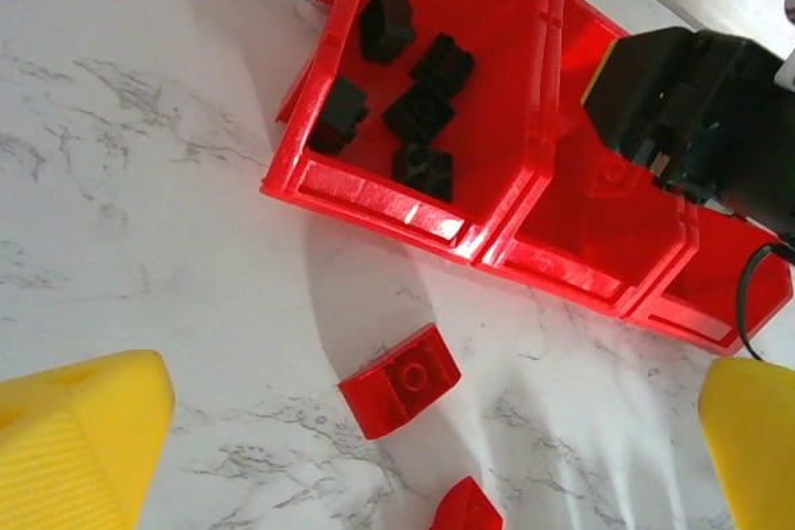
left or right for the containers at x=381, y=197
left
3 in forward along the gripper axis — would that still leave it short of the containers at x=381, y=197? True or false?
true
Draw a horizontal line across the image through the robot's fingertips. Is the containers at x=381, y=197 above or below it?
above
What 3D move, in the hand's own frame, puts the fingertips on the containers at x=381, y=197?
left: 1.1 in / down: 1.9 in / forward: 6.5 in
